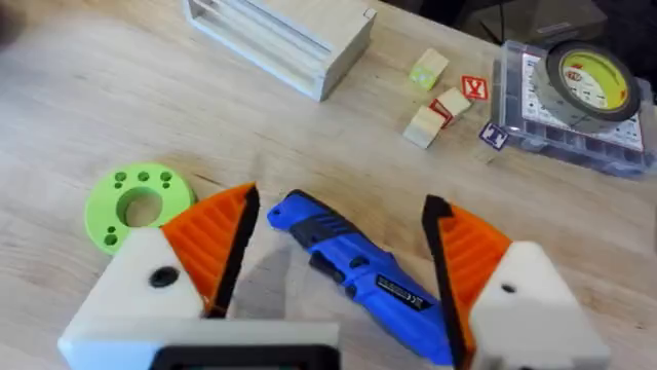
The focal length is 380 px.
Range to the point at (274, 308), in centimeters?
33.1 centimeters
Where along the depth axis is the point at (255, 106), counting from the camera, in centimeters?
40.7 centimeters
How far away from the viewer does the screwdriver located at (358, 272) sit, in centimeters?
31.3 centimeters
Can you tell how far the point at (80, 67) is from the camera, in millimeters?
393 millimeters
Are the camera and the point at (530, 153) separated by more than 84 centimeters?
no
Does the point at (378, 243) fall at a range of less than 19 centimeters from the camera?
no
